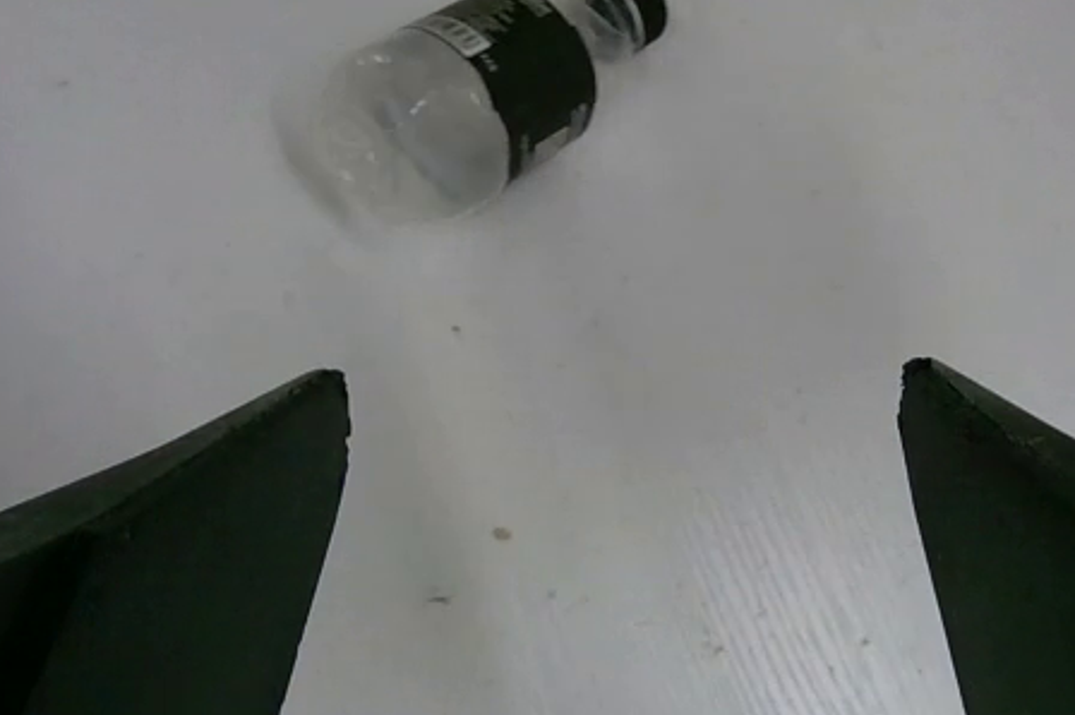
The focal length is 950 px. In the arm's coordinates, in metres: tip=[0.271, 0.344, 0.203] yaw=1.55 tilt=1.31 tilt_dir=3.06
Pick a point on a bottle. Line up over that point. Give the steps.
Bottle: pixel (473, 94)
Spot straight below the gripper: (530, 543)
Error right in the picture ≈ -0.029 m
Error up in the picture ≈ 0.121 m
Picture right, in the arm's axes = (cos(yaw), sin(yaw)) = (cos(1.55), sin(1.55)) = (0.021, 1.000)
Picture up, in the arm's axes = (-sin(yaw), cos(yaw)) = (-1.000, 0.021)
Move = error right × picture right + error up × picture up = -0.029 × (0.021, 1.000) + 0.121 × (-1.000, 0.021) = (-0.122, -0.026) m
Target = tip + move = (0.271, 0.344) + (-0.122, -0.026) = (0.149, 0.318) m
Length of the move = √((-0.122)² + (-0.026)²) = 0.125 m
Lined up already (within 0.02 m)? 0.125 ≥ 0.02, so no
